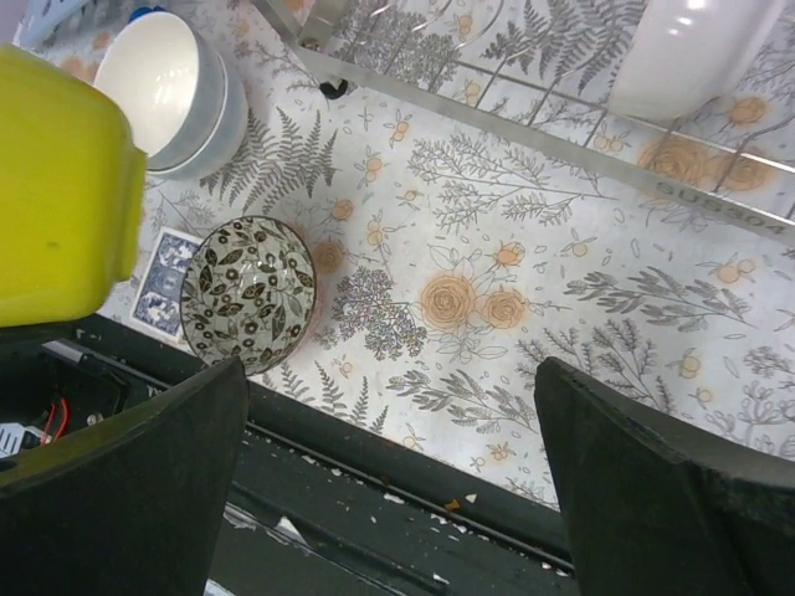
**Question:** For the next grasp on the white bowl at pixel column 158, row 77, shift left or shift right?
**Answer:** Left.

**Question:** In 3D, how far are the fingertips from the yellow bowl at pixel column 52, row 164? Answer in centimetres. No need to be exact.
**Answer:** Roughly 14 centimetres.

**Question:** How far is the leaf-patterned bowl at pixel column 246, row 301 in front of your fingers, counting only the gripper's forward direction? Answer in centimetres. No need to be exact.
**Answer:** Roughly 20 centimetres.

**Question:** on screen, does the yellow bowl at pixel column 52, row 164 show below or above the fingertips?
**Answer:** Above.

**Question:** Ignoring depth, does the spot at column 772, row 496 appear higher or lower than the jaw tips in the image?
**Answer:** Lower.

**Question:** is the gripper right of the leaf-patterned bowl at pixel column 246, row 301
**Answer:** Yep.

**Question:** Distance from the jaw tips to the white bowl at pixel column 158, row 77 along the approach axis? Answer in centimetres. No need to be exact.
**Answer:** Roughly 33 centimetres.

